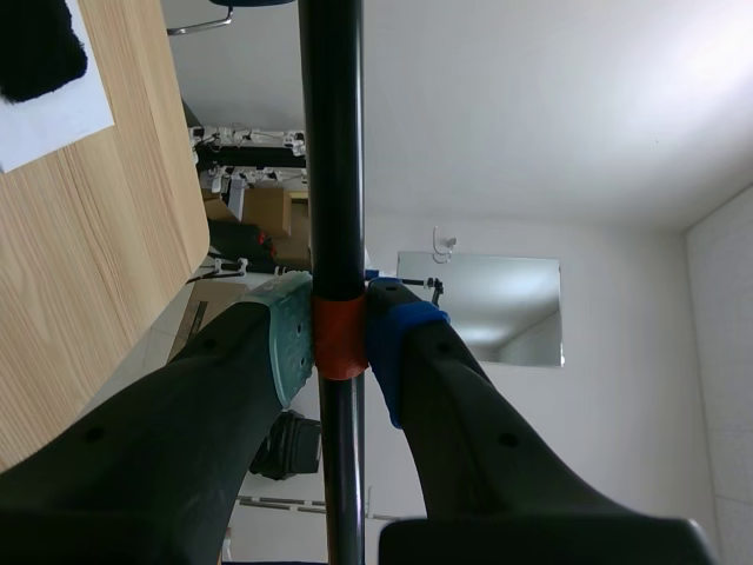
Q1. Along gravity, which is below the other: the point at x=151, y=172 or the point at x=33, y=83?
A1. The point at x=151, y=172.

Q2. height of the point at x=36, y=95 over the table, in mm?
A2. 95 mm.

